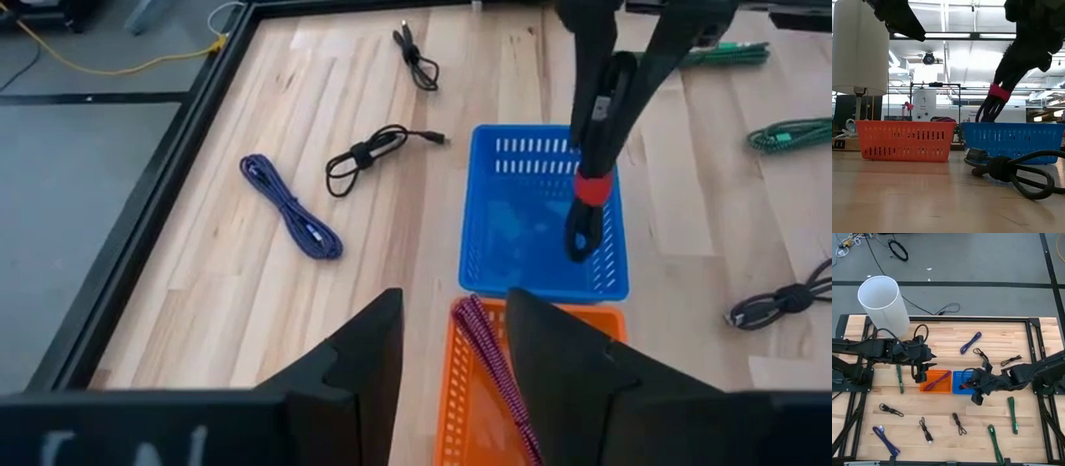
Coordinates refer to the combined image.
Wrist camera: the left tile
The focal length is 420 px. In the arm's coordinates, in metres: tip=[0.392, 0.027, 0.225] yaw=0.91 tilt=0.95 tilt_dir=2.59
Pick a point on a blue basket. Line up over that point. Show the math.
Blue basket: at (520, 240)
Where the gripper would land: (486, 440)
Error right in the image ≈ 0.043 m
Error up in the image ≈ 0.158 m
Image right, in the arm's axes = (cos(yaw), sin(yaw)) = (cos(0.91), sin(0.91)) = (0.614, 0.790)
Image up, in the arm's axes = (-sin(yaw), cos(yaw)) = (-0.790, 0.614)
Move = error right × image right + error up × image up = 0.043 × (0.614, 0.790) + 0.158 × (-0.790, 0.614) = (-0.098, 0.131) m
Target = tip + move = (0.392, 0.027) + (-0.098, 0.131) = (0.294, 0.158) m
Length of the move = √((-0.098)² + 0.131²) = 0.164 m
Lined up before the move (within 0.02 m)? 0.164 ≥ 0.02, so no
